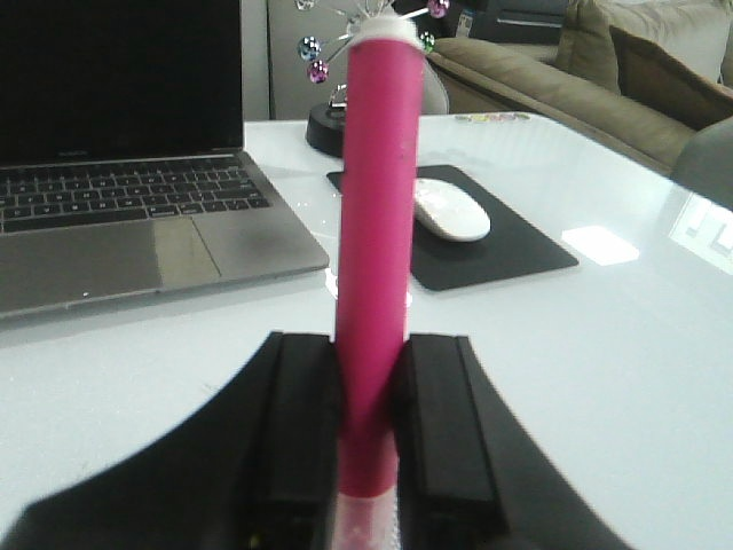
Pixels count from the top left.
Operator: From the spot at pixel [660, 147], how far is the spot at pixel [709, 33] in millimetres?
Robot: 986
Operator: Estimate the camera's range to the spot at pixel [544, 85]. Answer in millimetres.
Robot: 1343
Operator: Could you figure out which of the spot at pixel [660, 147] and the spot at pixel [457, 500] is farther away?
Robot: spot at pixel [660, 147]
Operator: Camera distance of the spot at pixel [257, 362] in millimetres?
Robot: 101
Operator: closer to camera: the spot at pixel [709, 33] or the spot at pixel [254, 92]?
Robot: spot at pixel [254, 92]
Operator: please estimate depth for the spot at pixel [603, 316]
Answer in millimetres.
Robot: 440
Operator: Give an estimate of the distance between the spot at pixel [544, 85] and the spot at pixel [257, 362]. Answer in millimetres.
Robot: 1381
